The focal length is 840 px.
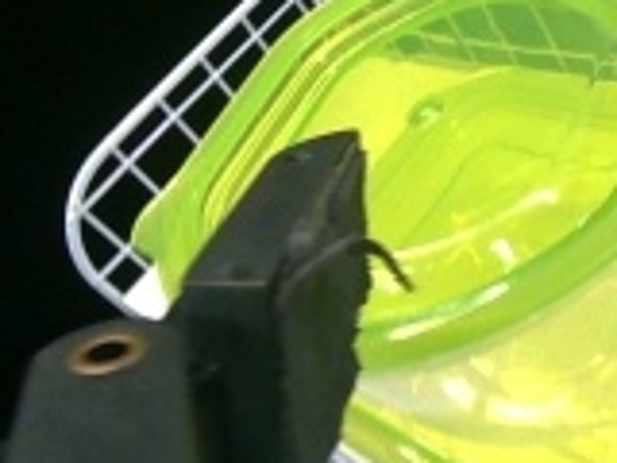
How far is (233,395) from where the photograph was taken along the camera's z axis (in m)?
0.080

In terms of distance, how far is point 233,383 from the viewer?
0.262ft

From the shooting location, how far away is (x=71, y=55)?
1.189 meters

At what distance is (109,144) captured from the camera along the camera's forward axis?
1.150ft

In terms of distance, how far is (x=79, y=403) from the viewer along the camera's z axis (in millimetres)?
70

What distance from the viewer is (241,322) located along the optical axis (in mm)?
78

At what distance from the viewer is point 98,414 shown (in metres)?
0.069

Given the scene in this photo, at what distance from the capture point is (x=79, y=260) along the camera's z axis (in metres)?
0.355
